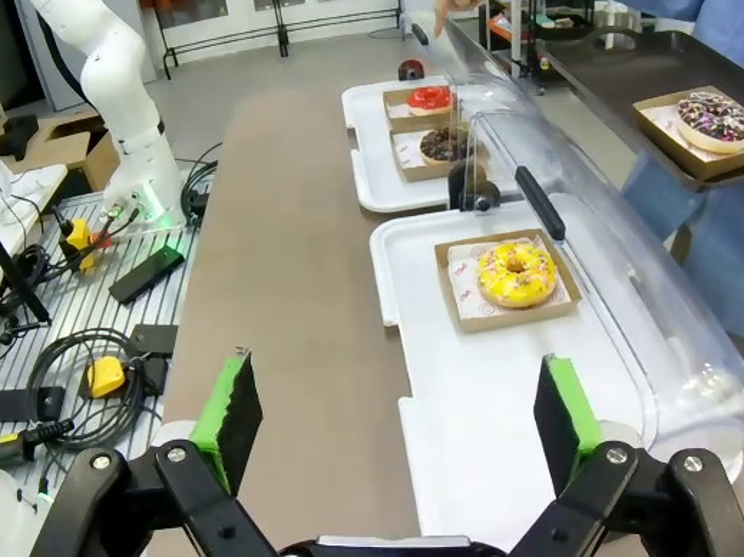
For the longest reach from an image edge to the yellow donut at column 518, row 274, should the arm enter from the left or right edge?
left

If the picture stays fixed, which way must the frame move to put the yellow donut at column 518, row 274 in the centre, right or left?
right

